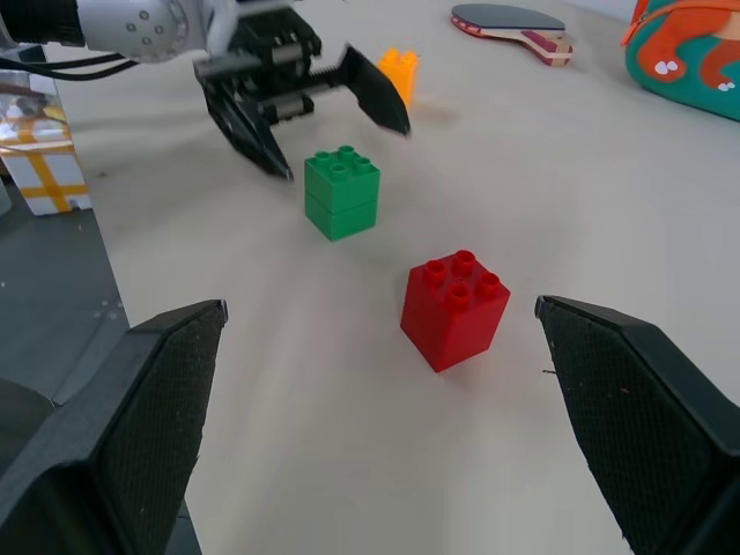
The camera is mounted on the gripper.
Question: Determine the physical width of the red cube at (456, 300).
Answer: Approximately 0.048 m

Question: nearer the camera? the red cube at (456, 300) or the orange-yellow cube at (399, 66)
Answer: The red cube

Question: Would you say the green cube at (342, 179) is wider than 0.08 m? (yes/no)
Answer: No

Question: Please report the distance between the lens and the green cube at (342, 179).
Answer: Approximately 0.244 m

